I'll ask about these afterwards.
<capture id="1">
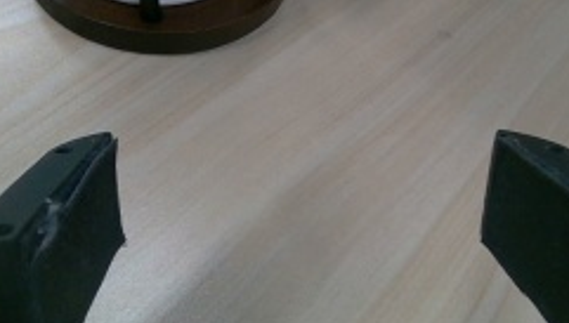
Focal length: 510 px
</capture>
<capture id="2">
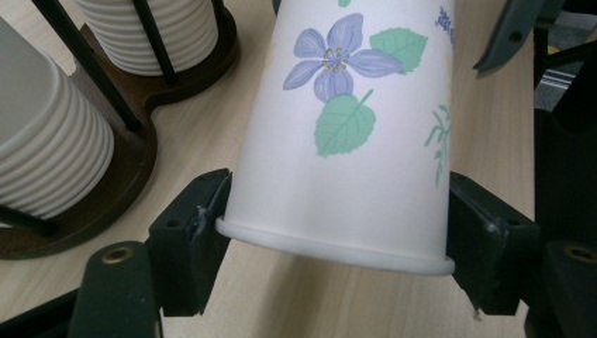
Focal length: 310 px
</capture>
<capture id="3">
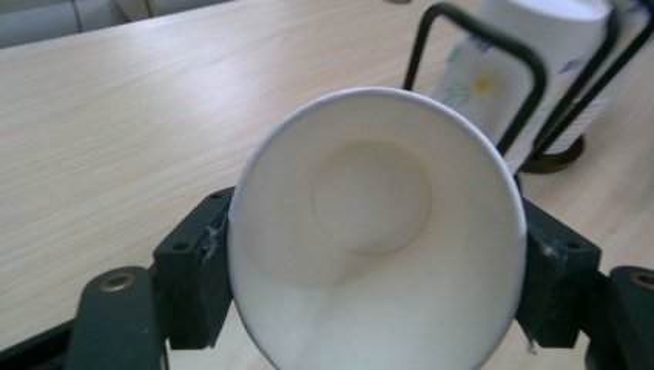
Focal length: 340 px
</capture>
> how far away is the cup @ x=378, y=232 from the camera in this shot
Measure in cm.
11.2
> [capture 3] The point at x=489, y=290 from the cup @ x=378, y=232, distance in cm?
4.0
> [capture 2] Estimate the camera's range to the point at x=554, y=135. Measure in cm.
22.7
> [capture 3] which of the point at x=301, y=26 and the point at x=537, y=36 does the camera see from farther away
point at x=301, y=26
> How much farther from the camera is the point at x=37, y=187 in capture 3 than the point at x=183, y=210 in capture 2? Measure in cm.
14.7
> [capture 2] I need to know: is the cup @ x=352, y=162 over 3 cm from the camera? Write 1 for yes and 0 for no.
1
